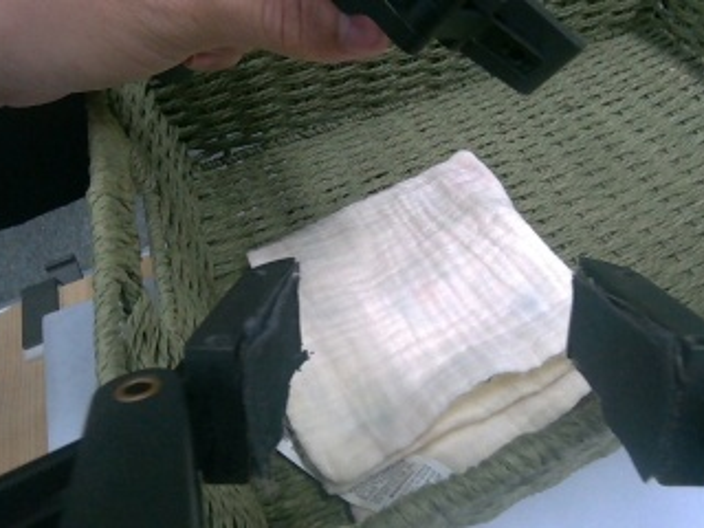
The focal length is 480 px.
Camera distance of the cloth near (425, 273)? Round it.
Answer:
I'd say 24 cm.
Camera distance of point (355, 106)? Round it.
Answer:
I'd say 33 cm.
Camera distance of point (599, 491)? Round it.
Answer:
I'd say 19 cm.
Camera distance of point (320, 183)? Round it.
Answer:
I'd say 30 cm.
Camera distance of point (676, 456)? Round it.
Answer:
I'd say 7 cm.
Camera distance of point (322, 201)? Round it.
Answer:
I'd say 30 cm.
